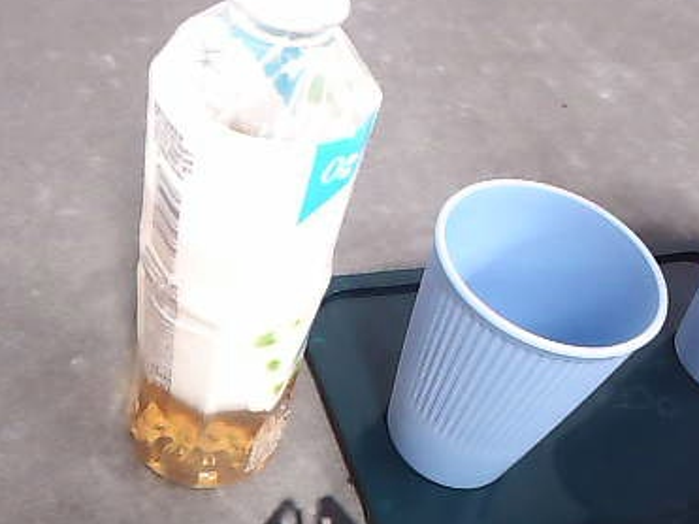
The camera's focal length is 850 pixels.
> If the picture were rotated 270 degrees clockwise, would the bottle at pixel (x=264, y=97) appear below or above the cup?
below
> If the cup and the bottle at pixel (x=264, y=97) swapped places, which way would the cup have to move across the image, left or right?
left
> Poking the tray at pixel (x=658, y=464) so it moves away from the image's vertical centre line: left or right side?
left
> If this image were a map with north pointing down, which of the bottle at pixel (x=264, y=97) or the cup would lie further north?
the cup
